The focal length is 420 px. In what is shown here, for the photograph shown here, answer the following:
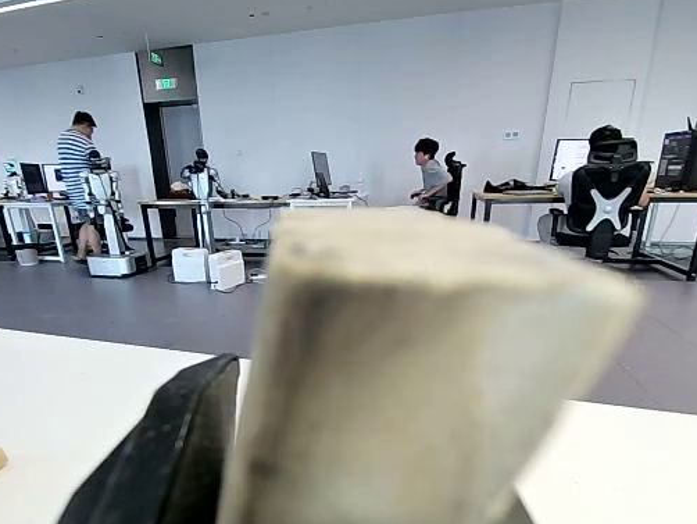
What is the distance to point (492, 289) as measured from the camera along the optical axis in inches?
2.00

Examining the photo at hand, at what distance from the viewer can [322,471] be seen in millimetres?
55

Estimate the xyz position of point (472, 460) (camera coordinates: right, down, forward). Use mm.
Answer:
(16, 26, 55)

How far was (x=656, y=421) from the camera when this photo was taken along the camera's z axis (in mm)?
337

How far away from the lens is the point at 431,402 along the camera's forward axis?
53 mm

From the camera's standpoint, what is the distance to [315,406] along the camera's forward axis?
0.174 ft

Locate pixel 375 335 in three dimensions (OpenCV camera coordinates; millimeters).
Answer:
(3, 9, 51)

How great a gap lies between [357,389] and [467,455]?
1.7cm

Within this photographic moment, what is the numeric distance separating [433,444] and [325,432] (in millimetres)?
14

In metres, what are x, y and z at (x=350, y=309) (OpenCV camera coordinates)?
(0.000, 0.006, 0.050)

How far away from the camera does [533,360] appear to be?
0.053 m

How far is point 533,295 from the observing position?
0.051 metres

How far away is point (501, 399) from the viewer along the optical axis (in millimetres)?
54

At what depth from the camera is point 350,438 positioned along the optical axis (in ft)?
0.176
